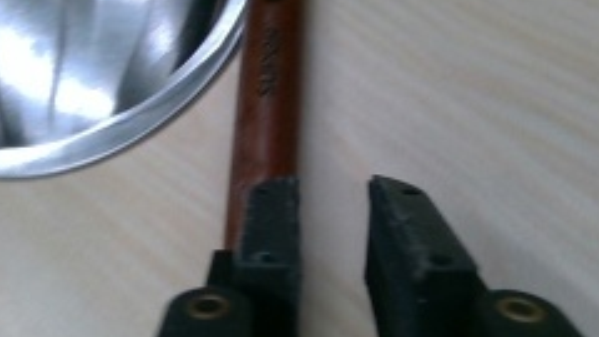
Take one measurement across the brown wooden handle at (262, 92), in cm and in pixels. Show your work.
True size ≈ 1.7 cm
Endpoints: (237, 90), (297, 95)
Size in pixels = √((297 - 237)² + (95 - 90)²) = 60 px
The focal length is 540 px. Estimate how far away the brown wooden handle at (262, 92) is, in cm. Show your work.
Depth = focal length · true size / size in pixels = 540 · 1.7 / 60 = 15.3 cm
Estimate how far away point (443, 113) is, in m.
0.155
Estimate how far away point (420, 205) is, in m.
0.093
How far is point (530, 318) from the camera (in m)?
0.069
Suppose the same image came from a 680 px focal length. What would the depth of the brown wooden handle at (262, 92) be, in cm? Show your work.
Depth = focal length · true size / size in pixels = 680 · 1.7 / 60 = 19.3 cm
